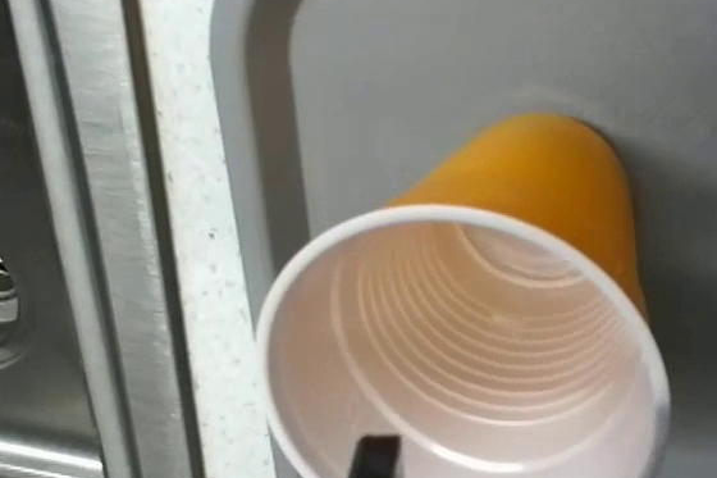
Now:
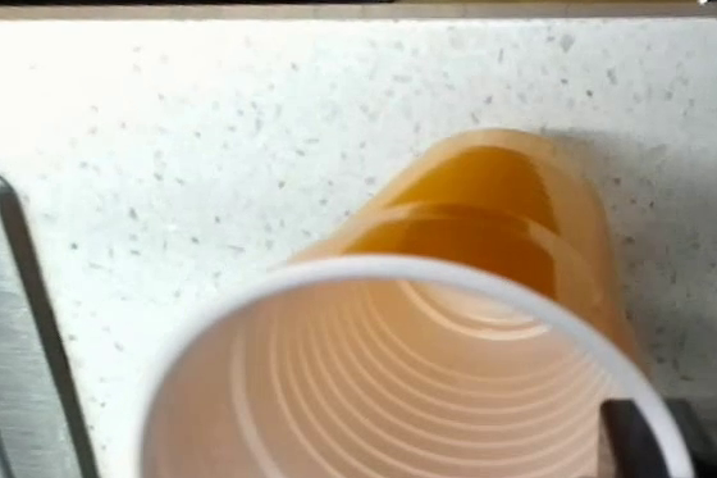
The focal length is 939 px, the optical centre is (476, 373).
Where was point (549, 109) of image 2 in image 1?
out of view
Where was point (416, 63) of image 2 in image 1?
out of view
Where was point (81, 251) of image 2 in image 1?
out of view
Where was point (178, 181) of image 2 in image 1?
out of view
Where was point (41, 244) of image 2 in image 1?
out of view
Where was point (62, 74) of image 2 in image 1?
out of view
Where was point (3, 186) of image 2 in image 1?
out of view
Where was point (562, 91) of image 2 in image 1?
out of view
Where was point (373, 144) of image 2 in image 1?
out of view
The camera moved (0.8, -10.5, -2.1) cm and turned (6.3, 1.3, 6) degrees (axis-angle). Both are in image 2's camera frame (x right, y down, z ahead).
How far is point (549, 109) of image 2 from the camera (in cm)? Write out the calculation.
In image 1: out of view, so can't triangulate
Depth ≈ 26.4 cm
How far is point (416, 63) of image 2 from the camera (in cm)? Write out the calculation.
In image 1: out of view, so can't triangulate
Depth ≈ 26.3 cm
